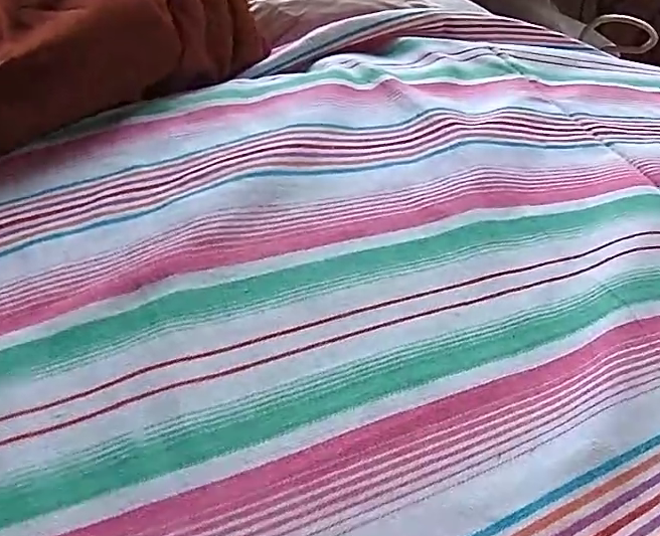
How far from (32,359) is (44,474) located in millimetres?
39

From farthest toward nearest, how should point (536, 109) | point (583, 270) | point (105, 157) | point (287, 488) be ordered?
point (536, 109) → point (105, 157) → point (583, 270) → point (287, 488)

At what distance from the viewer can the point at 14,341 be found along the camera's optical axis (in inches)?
6.45

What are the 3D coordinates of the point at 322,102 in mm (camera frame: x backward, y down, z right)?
(-290, -81, -4)

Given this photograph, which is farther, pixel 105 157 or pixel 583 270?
pixel 105 157

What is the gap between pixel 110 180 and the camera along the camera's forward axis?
0.752ft

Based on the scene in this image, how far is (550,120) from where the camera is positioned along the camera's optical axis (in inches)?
12.58

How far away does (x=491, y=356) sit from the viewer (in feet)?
0.59

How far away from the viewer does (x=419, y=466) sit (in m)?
0.15

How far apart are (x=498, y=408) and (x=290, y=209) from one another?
0.10 meters

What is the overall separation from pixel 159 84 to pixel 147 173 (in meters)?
0.08

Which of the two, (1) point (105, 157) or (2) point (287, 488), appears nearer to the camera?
(2) point (287, 488)

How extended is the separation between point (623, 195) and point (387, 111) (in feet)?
0.38

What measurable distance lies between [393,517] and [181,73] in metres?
0.25

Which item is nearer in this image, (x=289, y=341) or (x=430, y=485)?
(x=430, y=485)

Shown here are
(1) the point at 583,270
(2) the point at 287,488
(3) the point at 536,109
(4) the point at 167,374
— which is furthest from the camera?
(3) the point at 536,109

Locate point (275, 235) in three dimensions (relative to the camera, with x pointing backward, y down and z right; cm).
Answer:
(-20.9, -1.1, -1.8)

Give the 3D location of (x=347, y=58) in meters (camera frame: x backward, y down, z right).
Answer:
(-0.349, -0.124, 0.010)

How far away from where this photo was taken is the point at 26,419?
5.67 inches

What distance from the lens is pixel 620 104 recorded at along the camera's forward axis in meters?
0.37

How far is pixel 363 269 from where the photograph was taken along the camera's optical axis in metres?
0.20

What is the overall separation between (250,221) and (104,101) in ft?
0.37

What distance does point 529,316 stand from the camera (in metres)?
0.20
